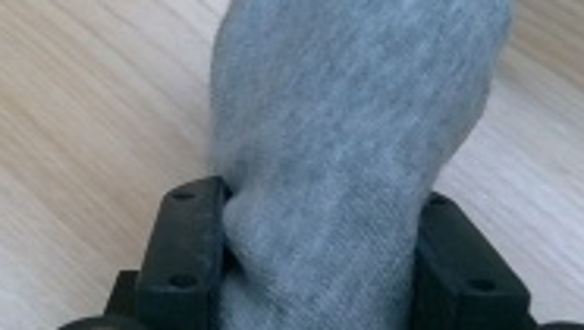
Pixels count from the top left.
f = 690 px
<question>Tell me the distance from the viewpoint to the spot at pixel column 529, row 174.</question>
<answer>143 mm.</answer>
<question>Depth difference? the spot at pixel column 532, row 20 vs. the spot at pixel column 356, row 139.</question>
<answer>72 mm.</answer>
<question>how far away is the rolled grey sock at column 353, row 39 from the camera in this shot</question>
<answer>85 mm.</answer>
